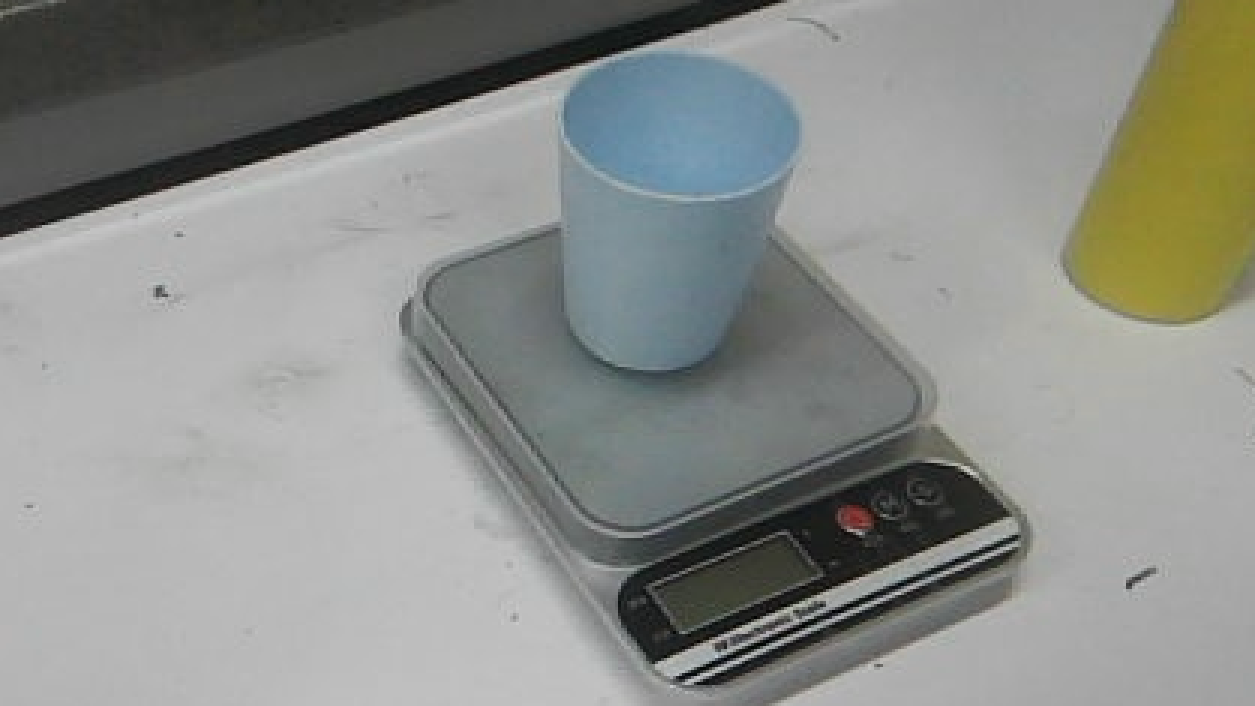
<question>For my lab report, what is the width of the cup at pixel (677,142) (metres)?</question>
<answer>0.064</answer>
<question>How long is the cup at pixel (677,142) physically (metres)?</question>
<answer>0.101</answer>
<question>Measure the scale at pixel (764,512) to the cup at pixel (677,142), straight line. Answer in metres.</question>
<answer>0.126</answer>
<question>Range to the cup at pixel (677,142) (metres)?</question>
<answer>0.492</answer>
